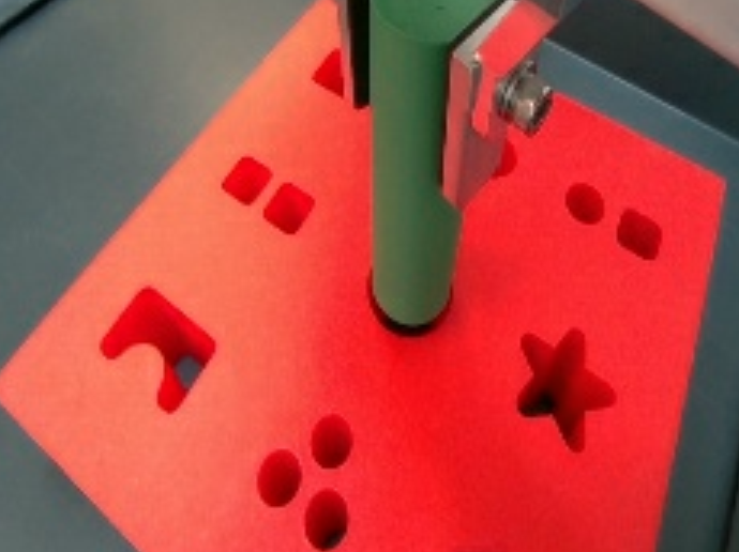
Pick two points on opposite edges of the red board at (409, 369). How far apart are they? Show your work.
Actual span ≈ 23.3 cm
Edge pixels: (106, 249), (670, 474)
Span in the image = √((670 - 106)² + (474 - 249)²) = 607 px
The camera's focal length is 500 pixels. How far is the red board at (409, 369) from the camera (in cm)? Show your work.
Depth = focal length · actual span / span in the image = 500 · 23.3 / 607 = 19.2 cm
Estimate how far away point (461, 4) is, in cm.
12.6
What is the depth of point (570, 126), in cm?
25.2
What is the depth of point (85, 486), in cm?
17.2
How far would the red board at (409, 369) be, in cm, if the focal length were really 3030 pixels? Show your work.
Depth = focal length · actual span / span in the image = 3030 · 23.3 / 607 = 116.3 cm
